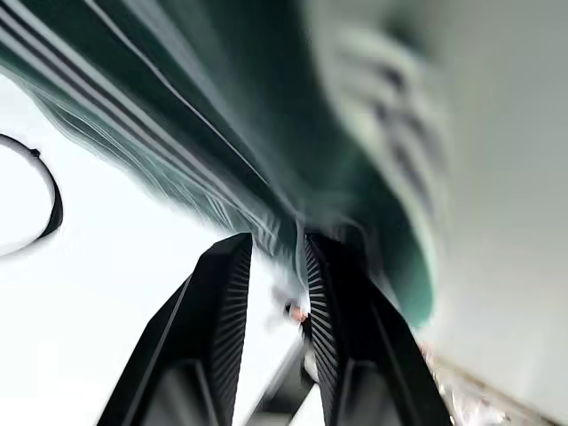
In this image, the depth of the surface at [528, 49] is roughly 64 mm.
The surface at [546, 114] lies at roughly 72 mm from the camera.
The distance from the camera to the surface at [521, 151] comes out to 81 mm.
